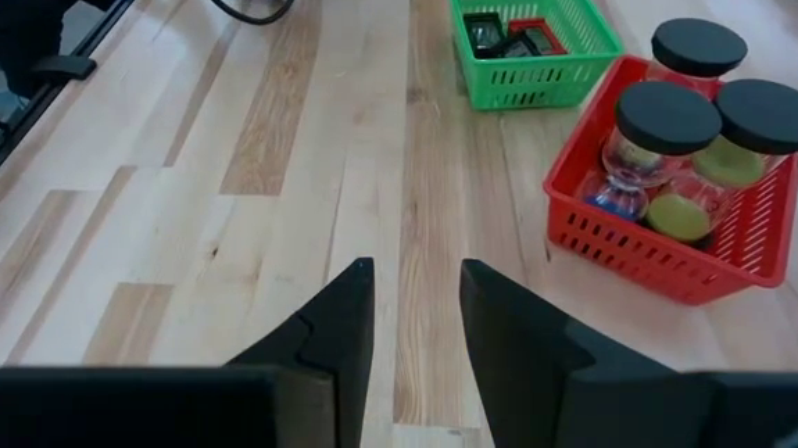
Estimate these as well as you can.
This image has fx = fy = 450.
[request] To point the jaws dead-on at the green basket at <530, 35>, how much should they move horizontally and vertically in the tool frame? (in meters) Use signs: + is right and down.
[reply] [0.132, -0.053]
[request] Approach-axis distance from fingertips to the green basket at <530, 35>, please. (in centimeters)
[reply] 34.4
